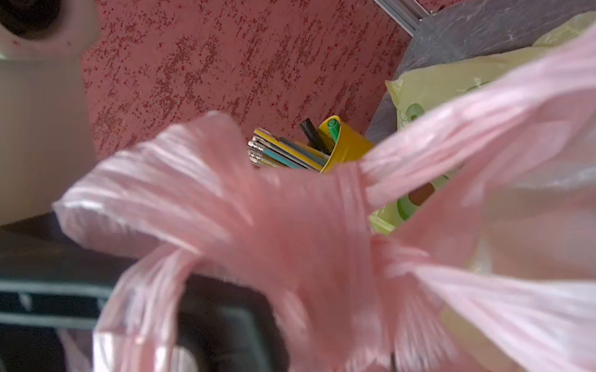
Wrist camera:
1. Please tell me the depth of the spot at column 343, row 97 as seen from the camera. In inches, please. Tell me briefly.
The spot at column 343, row 97 lies at roughly 27.9 inches from the camera.
2. Please tell me the depth of the spot at column 351, row 105 as seen from the camera. In inches, please. Tell me briefly.
The spot at column 351, row 105 lies at roughly 28.2 inches from the camera.
3. Please tell me the depth of the spot at column 329, row 31 as seen from the camera. In inches, please. Tell me briefly.
The spot at column 329, row 31 lies at roughly 27.1 inches from the camera.
